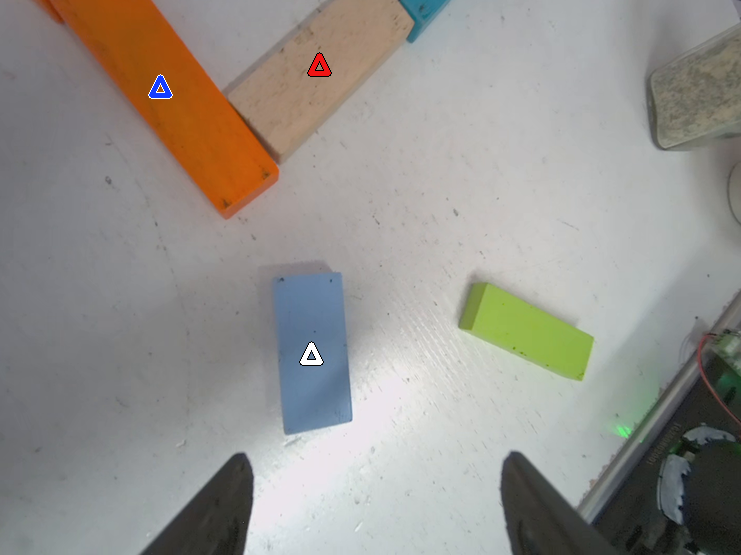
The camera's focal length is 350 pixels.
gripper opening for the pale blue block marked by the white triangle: 0.029 metres
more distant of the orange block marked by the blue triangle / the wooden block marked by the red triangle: the wooden block
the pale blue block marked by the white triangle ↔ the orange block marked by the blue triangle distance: 0.111 metres
